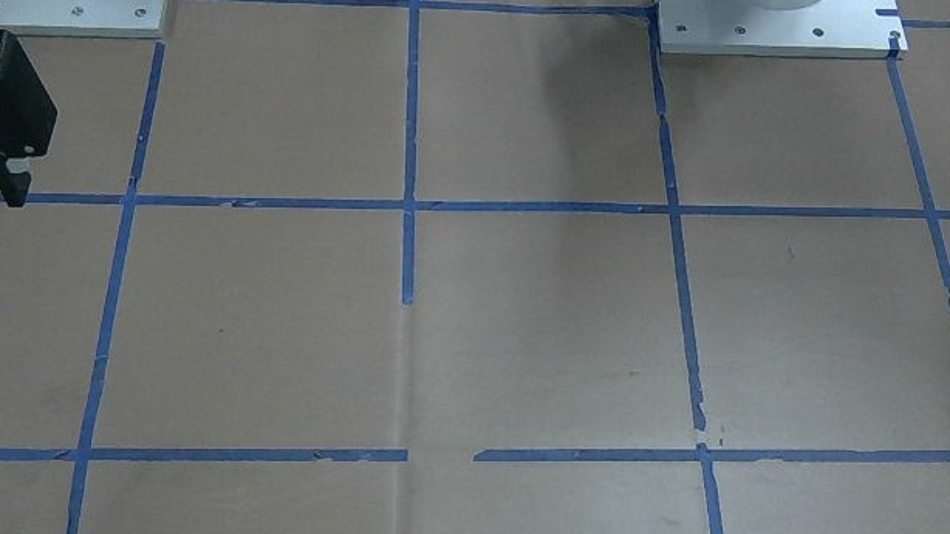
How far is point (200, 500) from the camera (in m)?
0.83
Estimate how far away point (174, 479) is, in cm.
83.4
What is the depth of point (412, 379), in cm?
88.4
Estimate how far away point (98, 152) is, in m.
0.98
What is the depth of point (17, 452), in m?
0.84
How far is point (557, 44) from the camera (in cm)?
107.8
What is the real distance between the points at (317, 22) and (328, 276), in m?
0.29
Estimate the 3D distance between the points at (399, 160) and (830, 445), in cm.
45.1
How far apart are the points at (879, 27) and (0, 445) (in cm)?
90.1
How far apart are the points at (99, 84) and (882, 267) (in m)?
0.75
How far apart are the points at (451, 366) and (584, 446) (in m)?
0.13
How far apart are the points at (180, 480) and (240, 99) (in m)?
0.38
